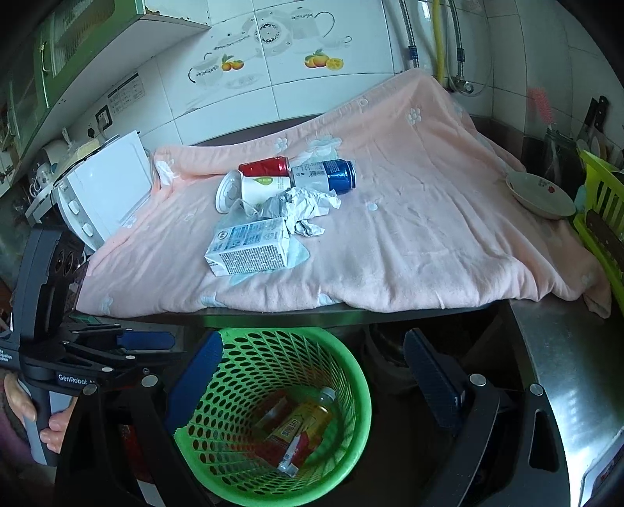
Let me know the depth of the point at x=193, y=128.
A. 0.993 m B. 0.585 m
B.
Next: depth of the point at x=273, y=101 minus depth of the pink fleece cloth at x=409, y=234.
A. 0.216 m B. 0.154 m C. 0.109 m
A.
How far does the camera sit from the point at x=375, y=82?
A. 1.682 m B. 0.898 m C. 0.480 m D. 3.148 m
C.
The point at x=392, y=118 vs the white milk carton at x=249, y=254: how much deeper into the scene is the first?
A. 0.093 m B. 0.191 m
B.
Is the camera more than 0.7 m away from the point at x=437, y=155?
A. Yes B. No
B.
How far are the point at x=375, y=82 and the pink fleece cloth at x=409, y=234 from each other?
A. 0.889 m B. 0.465 m C. 3.245 m D. 1.698 m
B.
How far does the white milk carton at x=249, y=254 sit from the point at x=193, y=128?
A. 1.739 m B. 0.998 m C. 0.572 m D. 0.328 m
C.
the camera and the point at x=287, y=81 more than 0.2 m apart?
A. Yes B. No
A.
